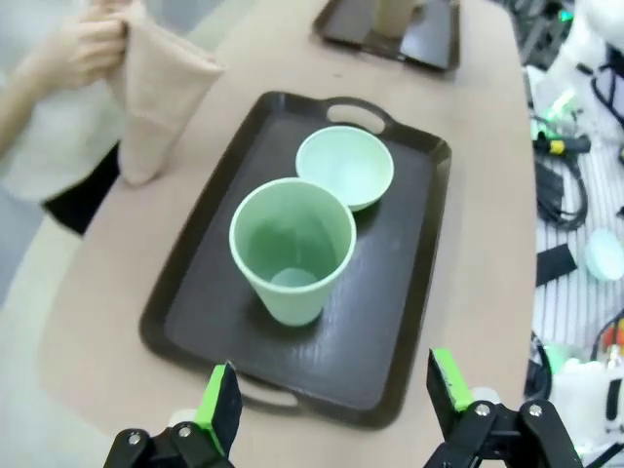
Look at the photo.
Q1. The dark tray at pixel (345, 365) and the pale green bowl at pixel (345, 160): which of them is farther from the lens?
A1. pale green bowl

Q2. Set the gripper width for the dark tray at pixel (345, 365): how wide is it? In m, please. Number only.
A2. 0.29

Q3. What is the true 3D distance from the tall pale green cup at pixel (291, 229) to the pale green bowl at pixel (345, 160)? In m, please. Number only.
A3. 0.16

Q4. What's the camera's distance to the tall pale green cup? In m, please. Number only.
A4. 0.32

